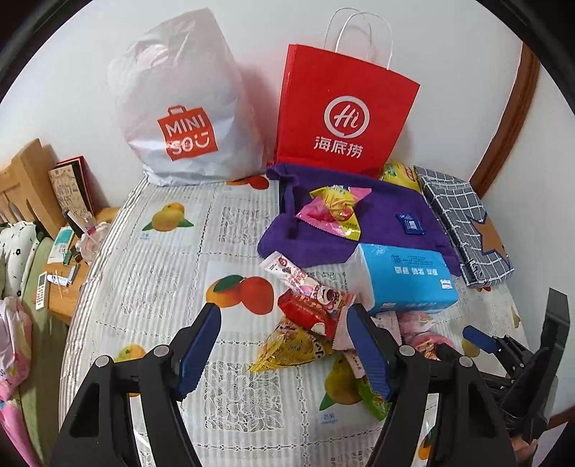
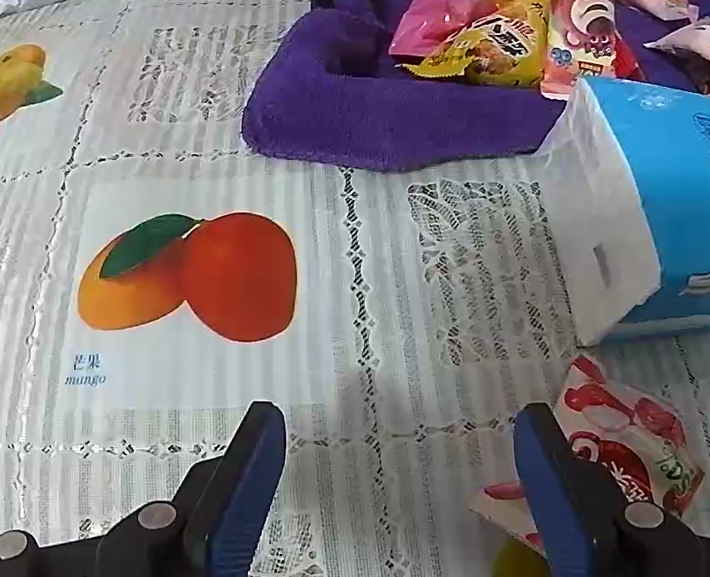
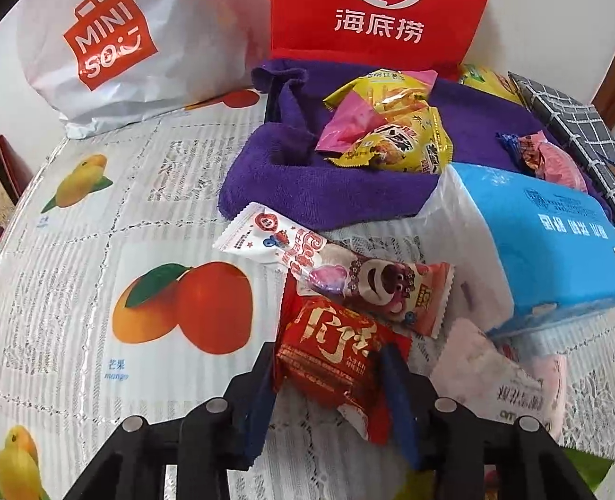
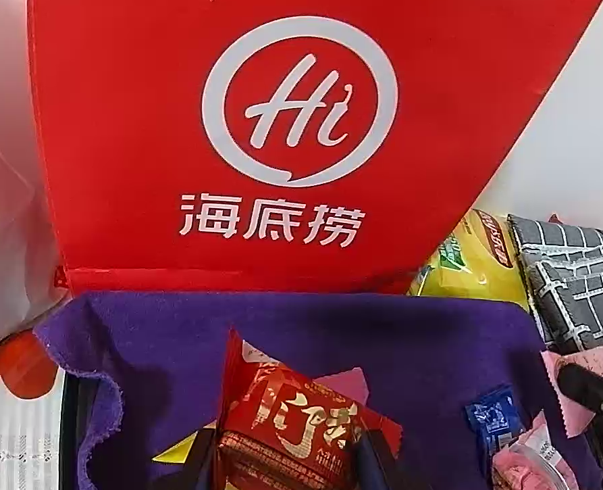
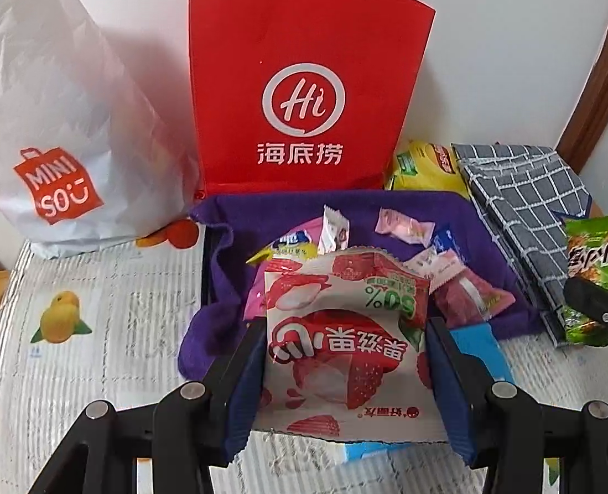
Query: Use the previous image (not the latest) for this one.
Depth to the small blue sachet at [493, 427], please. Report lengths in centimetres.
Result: 23.2 centimetres.
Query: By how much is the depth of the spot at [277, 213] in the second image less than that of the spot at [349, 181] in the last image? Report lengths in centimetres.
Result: 20.6 centimetres.
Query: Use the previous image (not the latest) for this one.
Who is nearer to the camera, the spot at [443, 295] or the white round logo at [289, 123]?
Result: The white round logo at [289, 123].
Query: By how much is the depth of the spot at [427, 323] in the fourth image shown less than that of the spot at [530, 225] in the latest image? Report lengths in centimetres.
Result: 12.5 centimetres.
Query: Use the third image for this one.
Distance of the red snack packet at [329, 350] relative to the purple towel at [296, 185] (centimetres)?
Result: 8.5 centimetres.
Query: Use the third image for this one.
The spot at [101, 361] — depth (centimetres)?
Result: 11.7 centimetres.
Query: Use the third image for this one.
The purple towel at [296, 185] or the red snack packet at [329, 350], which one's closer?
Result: The red snack packet.
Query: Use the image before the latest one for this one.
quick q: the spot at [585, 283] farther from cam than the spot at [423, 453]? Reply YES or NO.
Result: YES.
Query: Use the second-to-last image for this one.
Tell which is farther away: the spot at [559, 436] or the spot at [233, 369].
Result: The spot at [559, 436].
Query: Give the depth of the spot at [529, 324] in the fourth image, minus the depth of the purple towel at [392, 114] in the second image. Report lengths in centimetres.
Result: 11.4 centimetres.
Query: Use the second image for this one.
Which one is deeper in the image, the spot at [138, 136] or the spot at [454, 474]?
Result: The spot at [138, 136].
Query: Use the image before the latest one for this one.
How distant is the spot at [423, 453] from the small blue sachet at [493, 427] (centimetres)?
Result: 5.4 centimetres.
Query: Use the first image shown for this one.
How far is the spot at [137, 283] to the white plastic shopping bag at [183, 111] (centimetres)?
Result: 25.5 centimetres.
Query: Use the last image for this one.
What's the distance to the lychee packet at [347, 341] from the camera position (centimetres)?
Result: 10.2 centimetres.
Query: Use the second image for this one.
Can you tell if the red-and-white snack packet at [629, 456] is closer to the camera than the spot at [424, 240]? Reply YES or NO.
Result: YES.
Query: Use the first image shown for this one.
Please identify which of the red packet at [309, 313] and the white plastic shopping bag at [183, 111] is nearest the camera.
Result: The red packet.
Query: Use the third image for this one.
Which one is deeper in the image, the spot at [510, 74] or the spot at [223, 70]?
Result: The spot at [510, 74].
